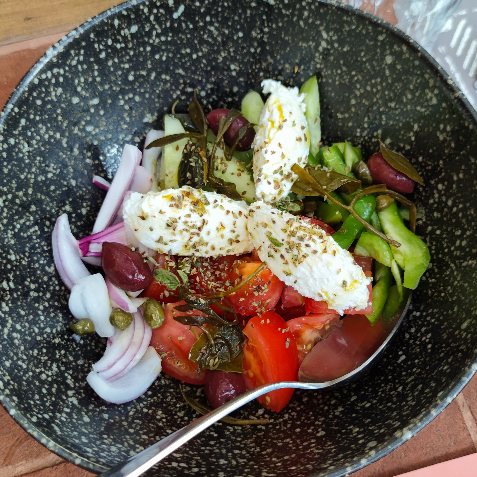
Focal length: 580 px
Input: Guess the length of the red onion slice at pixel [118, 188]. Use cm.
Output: About 4.9 centimetres
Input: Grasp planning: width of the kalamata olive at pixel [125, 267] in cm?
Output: About 1.9 centimetres
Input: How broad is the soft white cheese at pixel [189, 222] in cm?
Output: About 3.2 centimetres
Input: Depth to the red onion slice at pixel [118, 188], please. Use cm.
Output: About 29.8 centimetres
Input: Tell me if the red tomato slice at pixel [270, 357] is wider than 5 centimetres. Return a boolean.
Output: False
